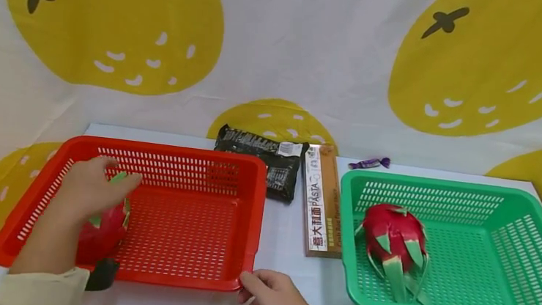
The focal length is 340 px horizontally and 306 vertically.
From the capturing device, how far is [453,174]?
0.766 m

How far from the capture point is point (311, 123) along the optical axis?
2.379 feet

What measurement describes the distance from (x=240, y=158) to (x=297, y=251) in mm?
210

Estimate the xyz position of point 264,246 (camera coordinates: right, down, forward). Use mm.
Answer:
(-12, 186, 591)

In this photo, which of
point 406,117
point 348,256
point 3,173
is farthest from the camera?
point 406,117

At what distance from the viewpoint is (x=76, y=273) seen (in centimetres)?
32.9

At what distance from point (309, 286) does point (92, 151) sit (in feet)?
1.482

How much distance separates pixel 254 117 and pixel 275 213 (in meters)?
0.242

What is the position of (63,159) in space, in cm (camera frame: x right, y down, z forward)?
(-33.6, 1.2, 55.0)

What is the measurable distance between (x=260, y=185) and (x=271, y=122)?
233 mm

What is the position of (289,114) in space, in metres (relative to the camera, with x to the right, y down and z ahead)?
(0.038, -0.086, 0.723)

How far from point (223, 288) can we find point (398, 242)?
0.280 meters

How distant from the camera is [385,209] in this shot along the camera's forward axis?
562mm

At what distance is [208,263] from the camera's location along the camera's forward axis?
55.0cm

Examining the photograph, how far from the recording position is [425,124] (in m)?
0.679

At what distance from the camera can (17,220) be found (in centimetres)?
46.6

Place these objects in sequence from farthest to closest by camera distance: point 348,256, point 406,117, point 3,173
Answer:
point 406,117
point 3,173
point 348,256

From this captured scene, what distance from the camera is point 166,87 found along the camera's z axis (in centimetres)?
69.6

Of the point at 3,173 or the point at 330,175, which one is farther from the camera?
the point at 330,175

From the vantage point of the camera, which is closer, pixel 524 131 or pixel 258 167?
pixel 258 167

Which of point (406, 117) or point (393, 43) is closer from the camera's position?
point (393, 43)

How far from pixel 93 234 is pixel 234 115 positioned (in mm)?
391

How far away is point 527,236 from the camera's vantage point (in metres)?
0.570
